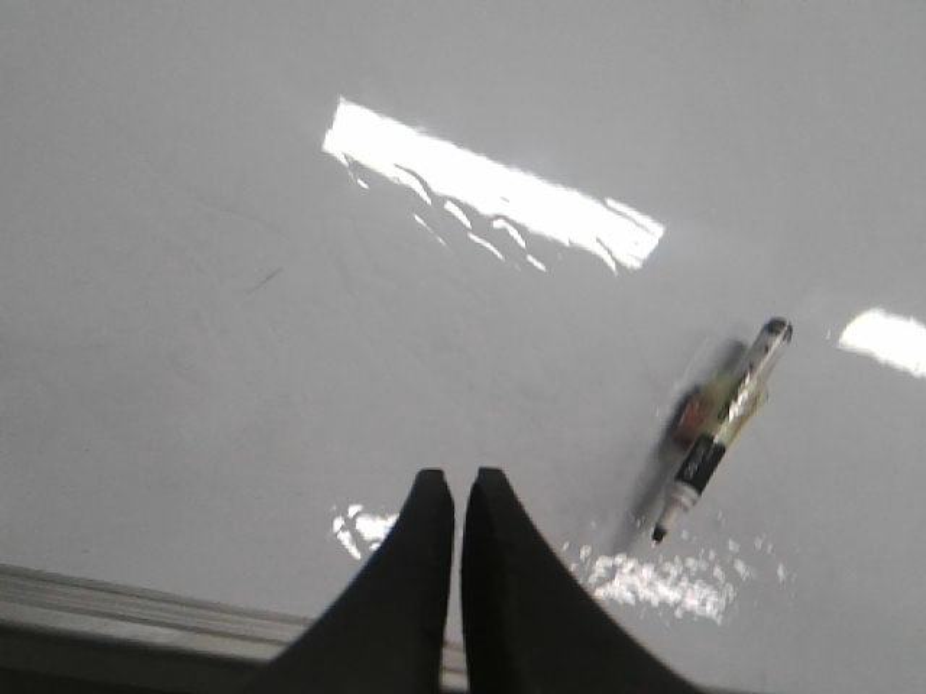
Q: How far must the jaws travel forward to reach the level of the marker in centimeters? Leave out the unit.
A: 20.9
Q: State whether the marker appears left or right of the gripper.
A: right
